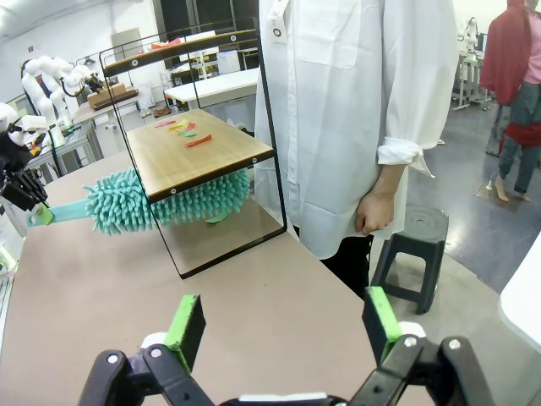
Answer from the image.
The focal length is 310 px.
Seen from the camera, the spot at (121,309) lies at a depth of 0.435 m.
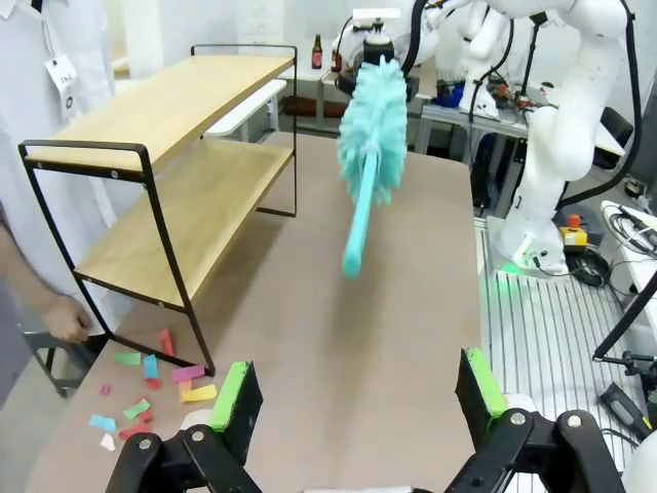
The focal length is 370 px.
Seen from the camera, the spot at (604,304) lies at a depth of 0.831 m.
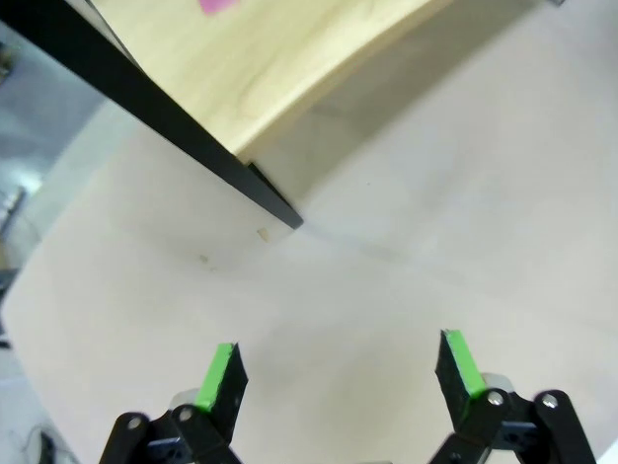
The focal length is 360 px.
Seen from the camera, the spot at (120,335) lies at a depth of 0.318 m.
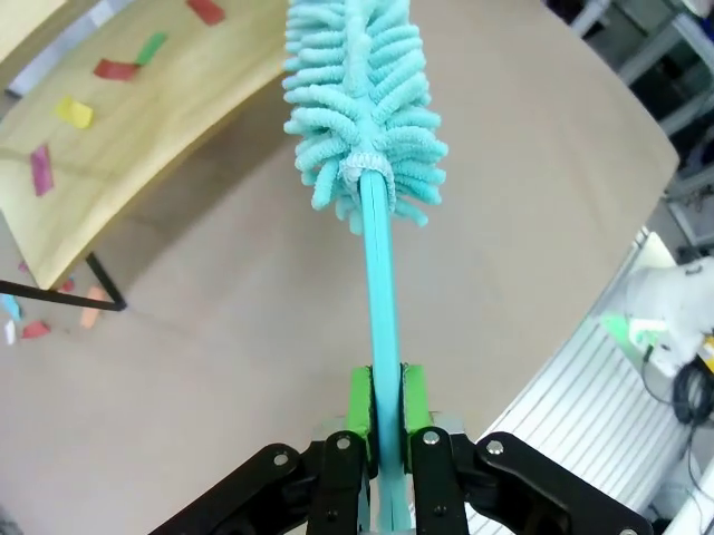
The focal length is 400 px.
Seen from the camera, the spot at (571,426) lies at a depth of 0.597 m.
